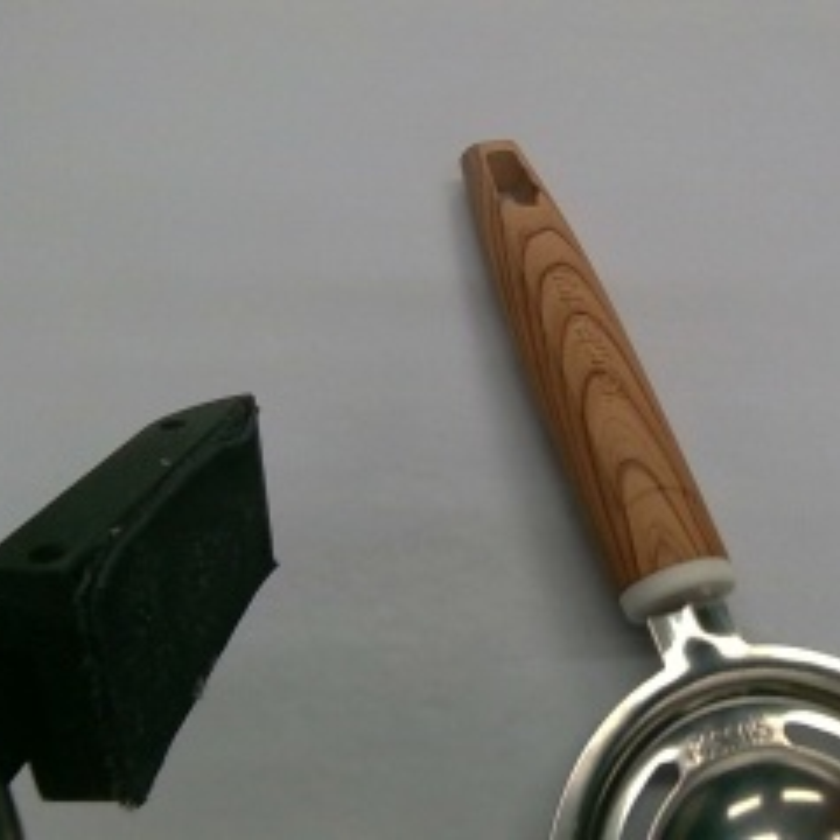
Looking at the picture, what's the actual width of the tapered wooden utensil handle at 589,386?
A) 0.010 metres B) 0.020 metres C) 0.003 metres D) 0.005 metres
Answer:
B
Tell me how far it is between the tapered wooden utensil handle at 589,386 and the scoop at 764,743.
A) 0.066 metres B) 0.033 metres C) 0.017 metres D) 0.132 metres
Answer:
A
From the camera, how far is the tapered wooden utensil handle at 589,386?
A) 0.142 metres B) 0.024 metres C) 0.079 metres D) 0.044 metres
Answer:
A
